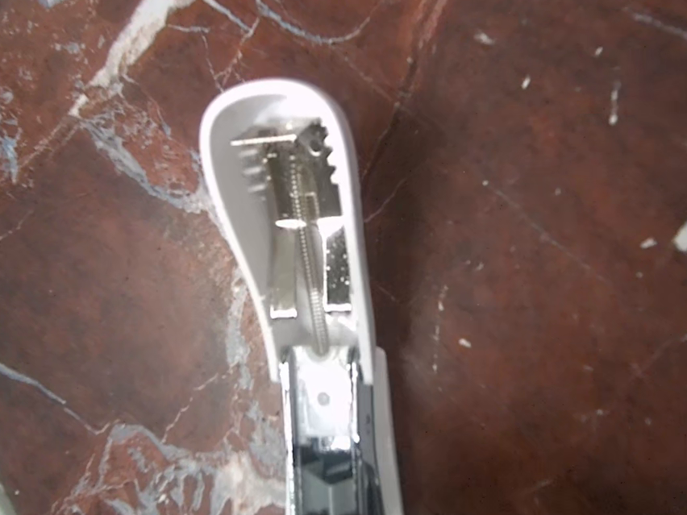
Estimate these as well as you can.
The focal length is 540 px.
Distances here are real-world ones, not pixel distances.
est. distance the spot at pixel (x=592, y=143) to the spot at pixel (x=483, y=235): 2.9 centimeters.
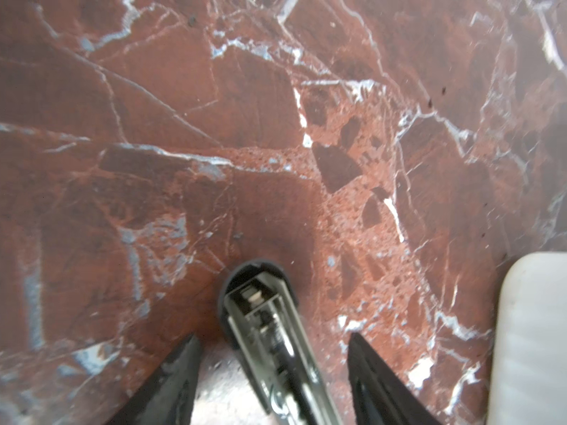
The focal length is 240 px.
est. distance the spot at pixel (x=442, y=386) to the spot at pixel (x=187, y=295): 17.2 centimeters.
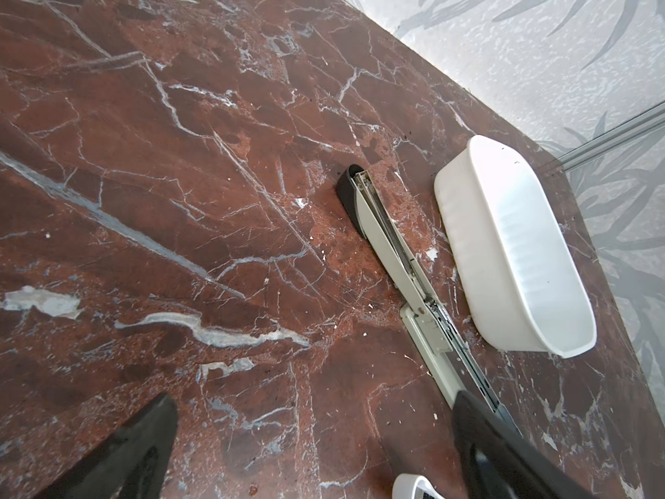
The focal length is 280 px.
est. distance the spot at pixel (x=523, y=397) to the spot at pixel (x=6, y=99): 52.5 centimeters.
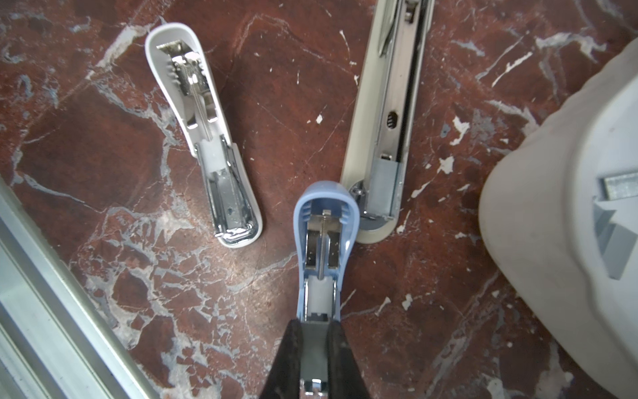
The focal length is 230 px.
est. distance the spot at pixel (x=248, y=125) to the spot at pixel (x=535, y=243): 15.4 centimeters.
